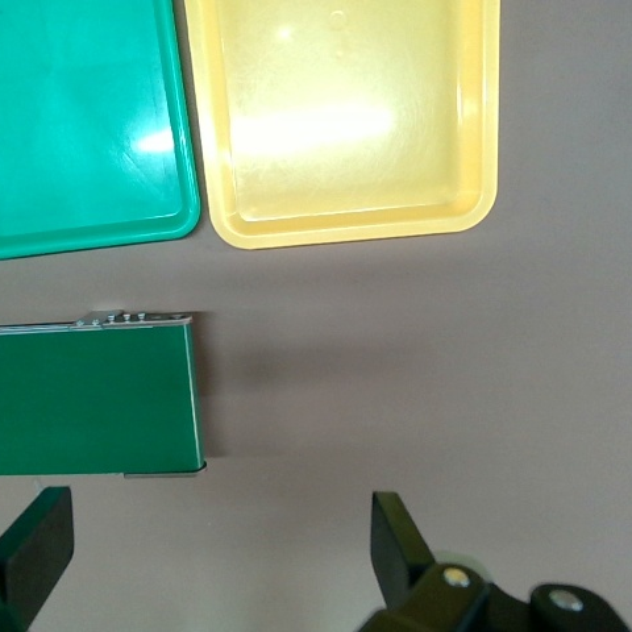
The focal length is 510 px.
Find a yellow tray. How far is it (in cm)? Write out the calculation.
Pixel: (349, 111)
Endpoints: (199, 124), (497, 124)
Span in pixels = 497 - 199 = 298 px
Physical span ~ 26.6 cm
Depth = focal length * physical span / span in pixels = 510 * 26.6 / 298 = 45.5 cm
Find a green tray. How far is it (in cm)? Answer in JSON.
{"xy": [53, 108], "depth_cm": 49.3}
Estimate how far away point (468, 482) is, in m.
0.56
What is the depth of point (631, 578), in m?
0.58
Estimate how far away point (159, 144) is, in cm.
49.4
